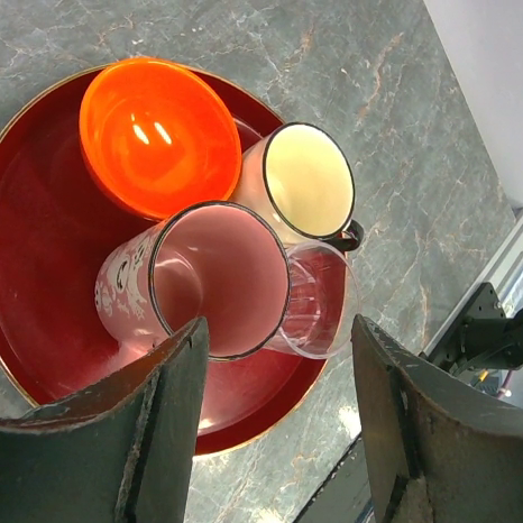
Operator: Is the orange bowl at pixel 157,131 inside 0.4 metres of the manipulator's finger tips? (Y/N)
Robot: Y.
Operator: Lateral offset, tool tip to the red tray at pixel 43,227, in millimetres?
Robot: 160 millimetres left.
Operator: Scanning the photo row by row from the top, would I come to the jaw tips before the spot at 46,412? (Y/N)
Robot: Y.
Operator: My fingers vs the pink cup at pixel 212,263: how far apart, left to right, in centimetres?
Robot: 4.8 centimetres left.
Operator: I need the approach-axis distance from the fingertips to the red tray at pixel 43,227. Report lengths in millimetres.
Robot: Roughly 129 millimetres.
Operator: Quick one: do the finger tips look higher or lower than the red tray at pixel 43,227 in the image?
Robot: Lower.
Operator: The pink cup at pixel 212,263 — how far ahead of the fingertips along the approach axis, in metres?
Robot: Roughly 0.118 metres.
